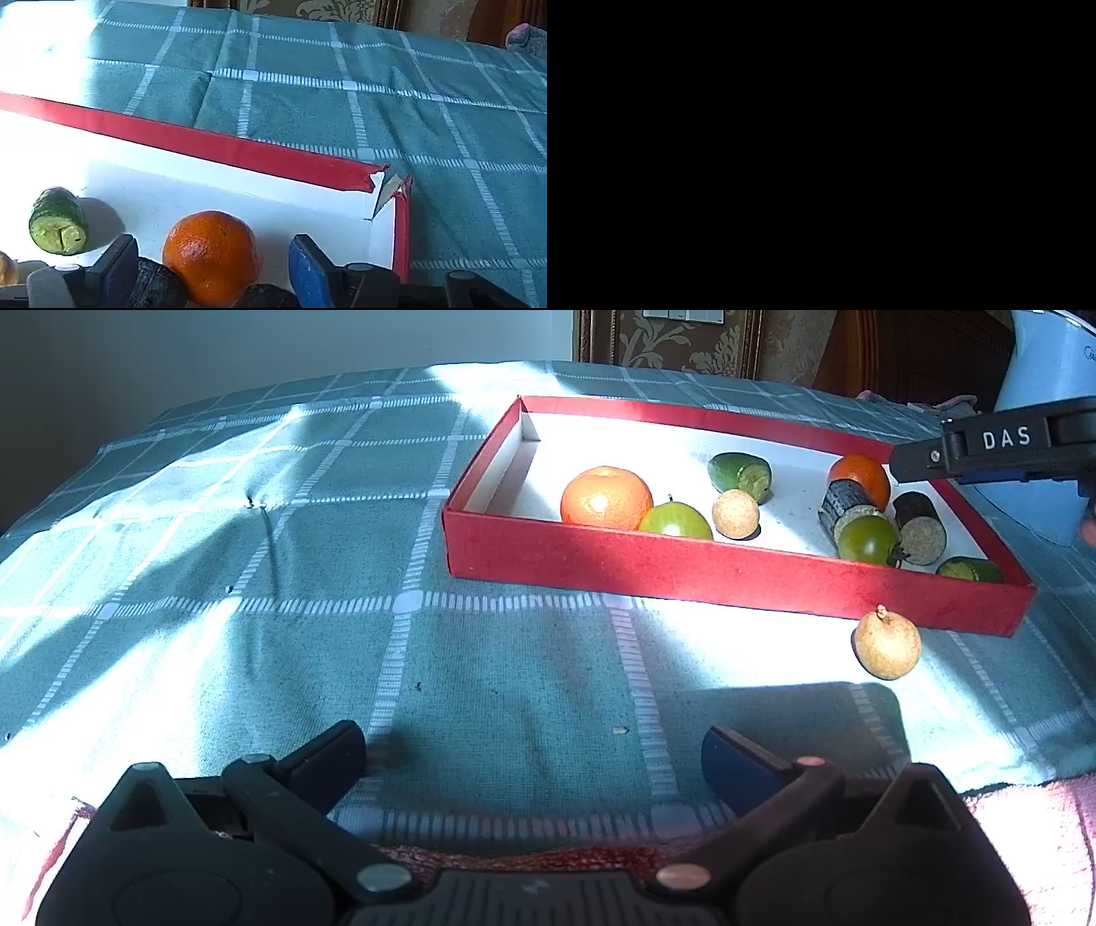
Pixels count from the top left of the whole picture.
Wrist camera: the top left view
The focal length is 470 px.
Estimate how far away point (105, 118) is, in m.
0.29
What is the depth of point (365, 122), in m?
0.36
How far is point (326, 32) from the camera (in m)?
0.52
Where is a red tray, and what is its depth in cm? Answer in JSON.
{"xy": [156, 129], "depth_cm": 27.9}
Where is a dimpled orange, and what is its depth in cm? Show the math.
Pixel: (212, 258)
Endpoints: (183, 281), (248, 226)
Apparent size = sqrt((248 - 183)^2 + (281 - 226)^2) = 85 px
Physical size ≈ 3.8 cm
Depth = focal length * physical size / apparent size = 470 * 3.8 / 85 = 21.0 cm
